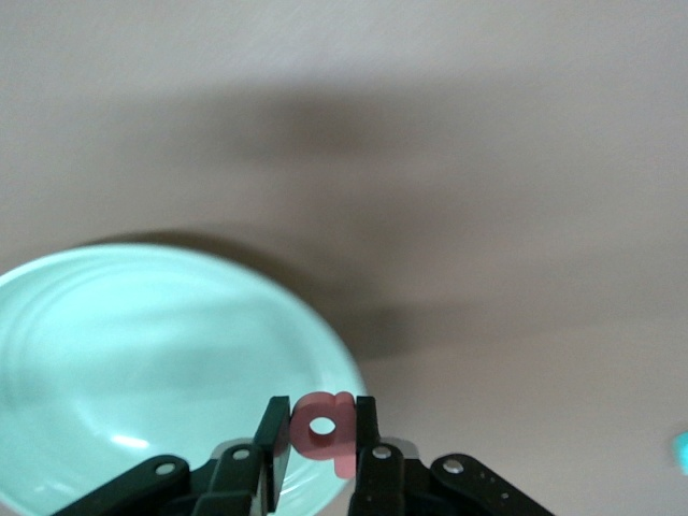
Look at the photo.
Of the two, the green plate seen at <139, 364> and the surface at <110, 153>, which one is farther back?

The green plate seen at <139, 364>.

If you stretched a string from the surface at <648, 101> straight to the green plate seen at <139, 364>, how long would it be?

26.4 cm.

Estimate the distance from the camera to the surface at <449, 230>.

19.6 cm.

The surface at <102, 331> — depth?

19.7 cm.

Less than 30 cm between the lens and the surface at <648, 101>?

Yes.

